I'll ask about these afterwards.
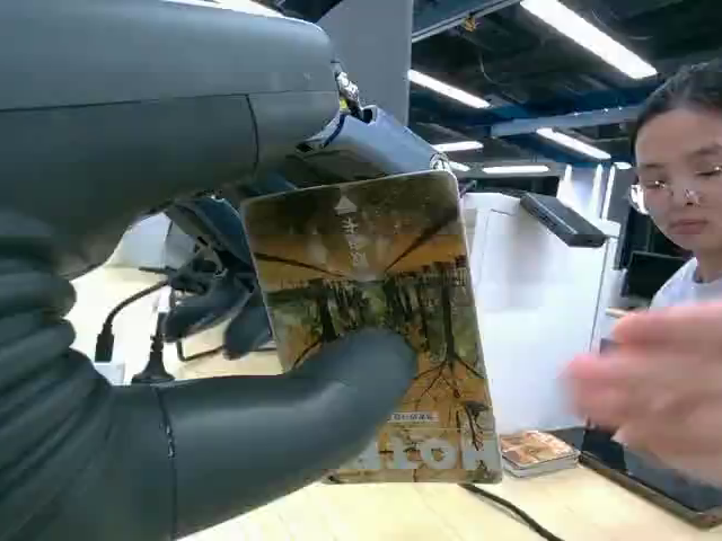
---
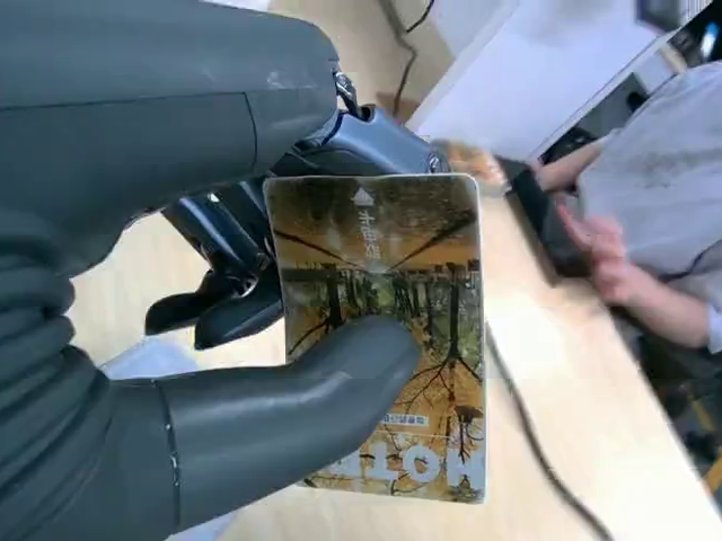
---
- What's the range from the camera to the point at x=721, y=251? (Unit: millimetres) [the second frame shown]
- 581 millimetres
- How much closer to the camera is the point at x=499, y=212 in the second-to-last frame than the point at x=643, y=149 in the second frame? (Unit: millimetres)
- 253 millimetres
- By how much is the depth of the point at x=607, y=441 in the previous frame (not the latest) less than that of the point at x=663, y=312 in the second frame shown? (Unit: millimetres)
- 107 millimetres
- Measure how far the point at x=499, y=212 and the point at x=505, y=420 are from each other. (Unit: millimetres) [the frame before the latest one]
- 210 millimetres
